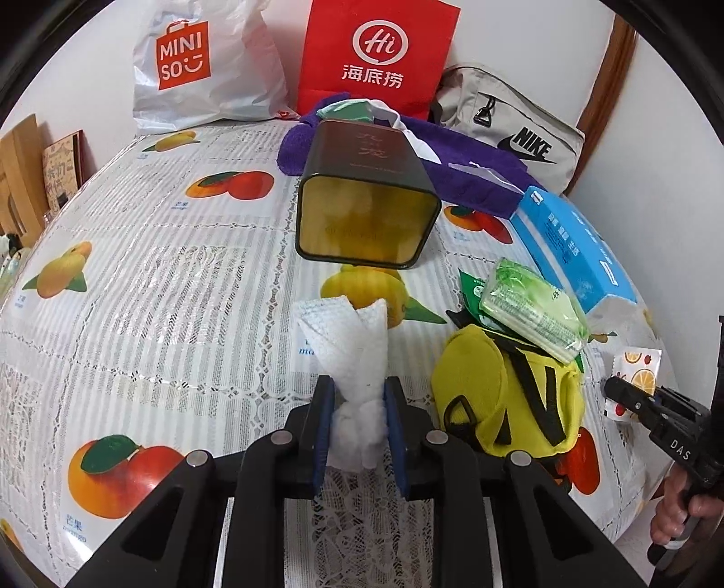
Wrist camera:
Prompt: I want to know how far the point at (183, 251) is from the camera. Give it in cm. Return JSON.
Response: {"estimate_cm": 16}

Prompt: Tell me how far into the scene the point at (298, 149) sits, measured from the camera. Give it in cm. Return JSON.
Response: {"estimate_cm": 22}

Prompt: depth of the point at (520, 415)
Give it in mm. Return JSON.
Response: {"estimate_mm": 119}

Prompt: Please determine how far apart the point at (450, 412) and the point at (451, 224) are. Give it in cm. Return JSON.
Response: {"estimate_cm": 19}

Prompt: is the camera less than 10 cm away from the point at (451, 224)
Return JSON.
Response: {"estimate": false}

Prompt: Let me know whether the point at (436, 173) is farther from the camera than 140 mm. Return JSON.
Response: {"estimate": true}

